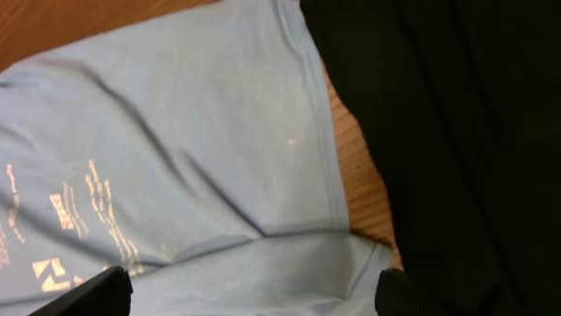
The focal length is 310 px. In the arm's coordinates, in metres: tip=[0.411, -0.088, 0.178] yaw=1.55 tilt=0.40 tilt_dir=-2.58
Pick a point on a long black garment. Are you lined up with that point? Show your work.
Long black garment: pixel (443, 67)
Going straight down, the gripper lands at: (301, 190)
Gap right in the picture ~ 0.100 m
Gap up in the picture ~ 0.096 m
Picture right, in the arm's axes = (cos(yaw), sin(yaw)) = (cos(1.55), sin(1.55)) = (0.021, 1.000)
Picture up, in the arm's axes = (-sin(yaw), cos(yaw)) = (-1.000, 0.021)
Move = gap right * picture right + gap up * picture up = 0.100 * (0.021, 1.000) + 0.096 * (-1.000, 0.021) = (-0.094, 0.102) m
Goal = tip + move = (0.411, -0.088) + (-0.094, 0.102) = (0.317, 0.014) m
Length of the move = sqrt((-0.094)**2 + 0.102**2) = 0.139 m
Lined up (within 0.02 m)? 0.139 >= 0.02, so no
